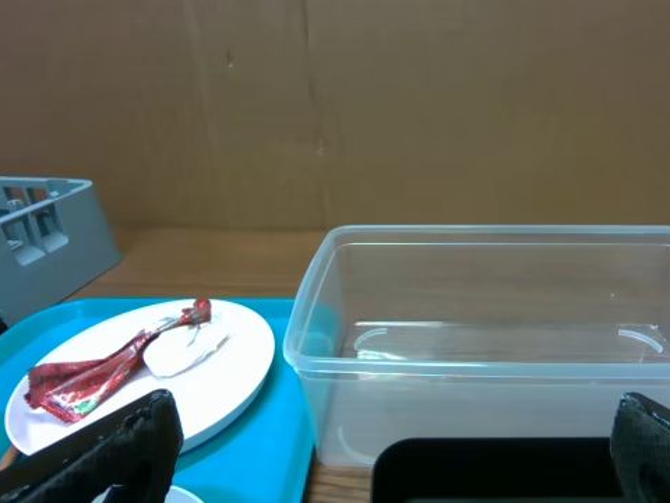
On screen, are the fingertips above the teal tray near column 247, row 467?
Yes.
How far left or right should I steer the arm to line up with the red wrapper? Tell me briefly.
That's 240mm to the left.
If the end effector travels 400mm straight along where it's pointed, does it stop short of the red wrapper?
no
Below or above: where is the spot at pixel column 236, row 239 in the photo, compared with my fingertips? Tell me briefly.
The spot at pixel column 236, row 239 appears above the fingertips in the photo.
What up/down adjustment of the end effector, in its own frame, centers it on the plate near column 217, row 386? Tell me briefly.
You'd move 171mm down.
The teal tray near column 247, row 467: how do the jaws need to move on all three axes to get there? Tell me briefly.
You'd move 96mm to the left, 179mm down and 135mm forward.
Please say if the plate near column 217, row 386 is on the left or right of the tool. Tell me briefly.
Left!
